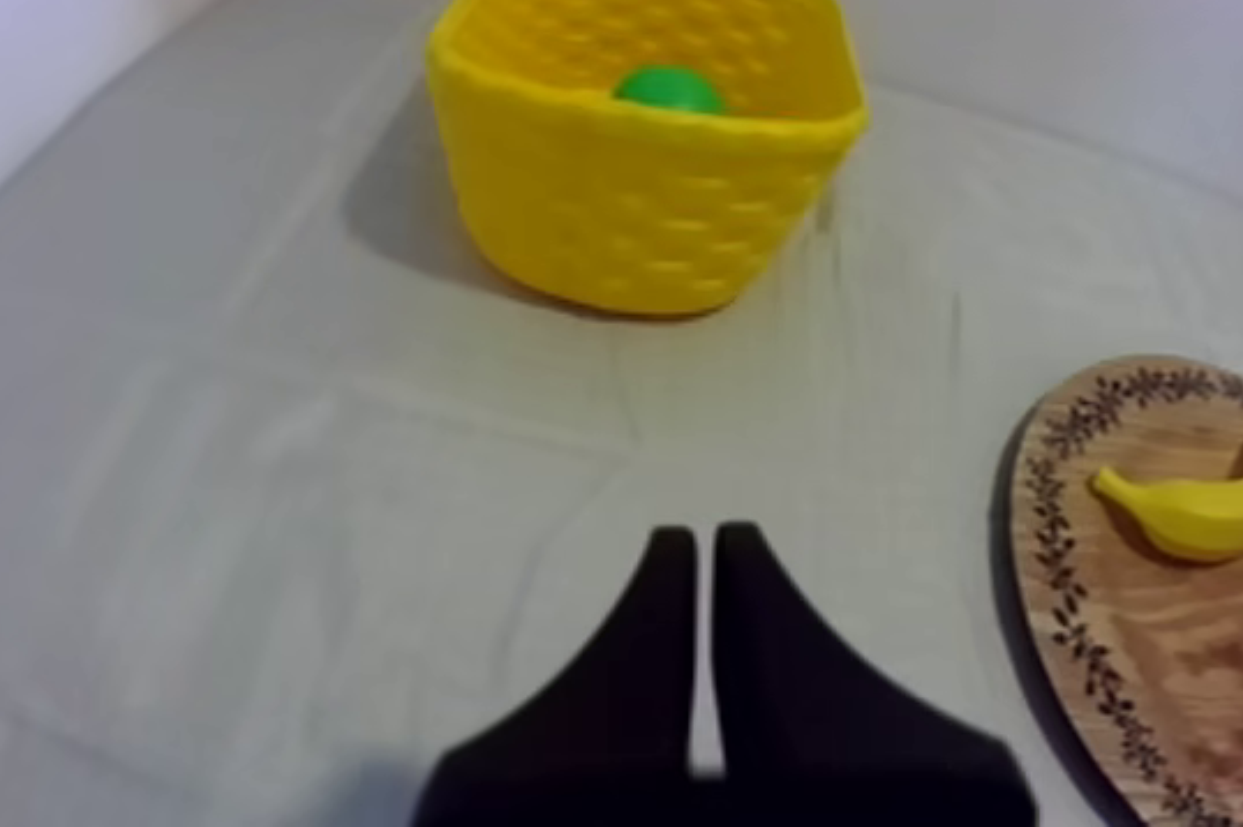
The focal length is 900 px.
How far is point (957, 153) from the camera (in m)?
0.638
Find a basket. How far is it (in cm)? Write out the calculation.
Pixel: (631, 188)
Edges: (442, 138), (856, 138)
Apparent size = 856 − 442 = 414 px
Actual size ≈ 17.8 cm
Distance from the camera = focal length × actual size / apparent size = 900 × 17.8 / 414 = 38.7 cm
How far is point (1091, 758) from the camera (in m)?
0.289
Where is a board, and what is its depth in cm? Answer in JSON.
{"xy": [1059, 562], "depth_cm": 35.7}
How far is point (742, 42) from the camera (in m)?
0.513
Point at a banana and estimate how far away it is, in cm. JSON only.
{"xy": [1211, 502], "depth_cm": 36.4}
